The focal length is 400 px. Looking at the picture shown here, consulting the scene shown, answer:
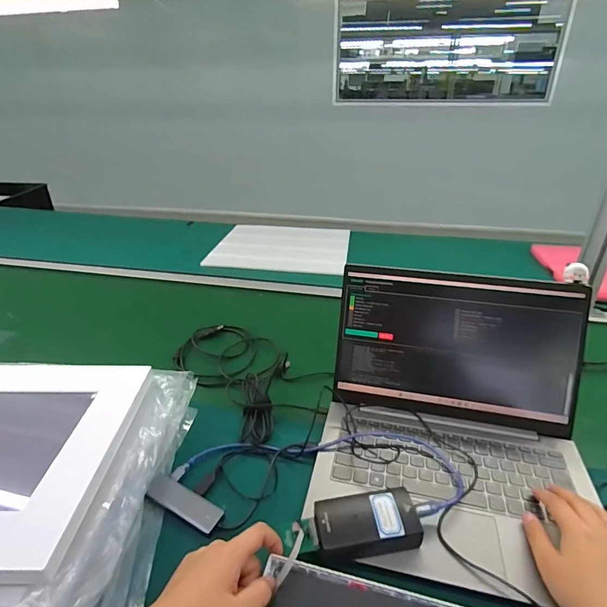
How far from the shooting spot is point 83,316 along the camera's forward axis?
1.004 m

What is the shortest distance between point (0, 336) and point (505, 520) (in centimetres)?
101.0

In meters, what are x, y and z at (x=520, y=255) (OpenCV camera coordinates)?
(0.644, -0.145, 1.178)

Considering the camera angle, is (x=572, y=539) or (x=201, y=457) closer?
(x=572, y=539)

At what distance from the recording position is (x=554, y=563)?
388 millimetres

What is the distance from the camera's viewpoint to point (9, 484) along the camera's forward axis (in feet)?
1.998

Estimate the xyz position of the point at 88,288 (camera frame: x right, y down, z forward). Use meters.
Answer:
(-0.559, -0.040, 1.040)

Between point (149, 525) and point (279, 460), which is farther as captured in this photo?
point (279, 460)

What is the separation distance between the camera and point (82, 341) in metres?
0.987

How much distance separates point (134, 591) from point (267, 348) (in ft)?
1.364

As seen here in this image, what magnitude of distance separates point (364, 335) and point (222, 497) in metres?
0.282

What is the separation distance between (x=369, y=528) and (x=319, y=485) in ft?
0.290

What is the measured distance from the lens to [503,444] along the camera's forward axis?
21.36 inches

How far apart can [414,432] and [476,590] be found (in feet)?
0.618

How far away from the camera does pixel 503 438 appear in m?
0.555

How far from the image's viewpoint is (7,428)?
57.6 centimetres

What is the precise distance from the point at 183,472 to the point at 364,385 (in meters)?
0.273

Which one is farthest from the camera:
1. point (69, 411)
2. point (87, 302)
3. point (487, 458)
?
point (87, 302)

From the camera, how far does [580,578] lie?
14.48 inches

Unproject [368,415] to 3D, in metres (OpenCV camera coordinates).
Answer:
(0.094, 0.160, 0.587)

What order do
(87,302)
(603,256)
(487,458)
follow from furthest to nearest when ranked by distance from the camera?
(87,302), (603,256), (487,458)

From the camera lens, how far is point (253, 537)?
39.4 cm

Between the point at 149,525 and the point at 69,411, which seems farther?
the point at 69,411
